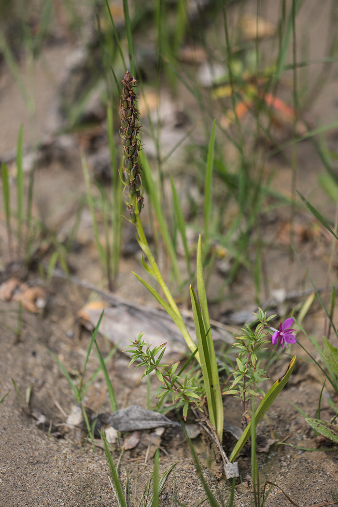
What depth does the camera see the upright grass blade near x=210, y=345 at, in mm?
Roughly 204 millimetres from the viewpoint.
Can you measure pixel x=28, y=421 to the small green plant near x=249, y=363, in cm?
10.1 centimetres or so.
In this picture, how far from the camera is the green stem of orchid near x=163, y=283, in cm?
Looks like 21.4 centimetres.
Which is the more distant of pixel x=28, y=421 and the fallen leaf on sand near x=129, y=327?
The fallen leaf on sand near x=129, y=327 is farther.
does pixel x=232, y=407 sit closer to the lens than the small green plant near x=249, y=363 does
No.
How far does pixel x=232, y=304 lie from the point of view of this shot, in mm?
Pixel x=232, y=304 sits about 300 millimetres away.
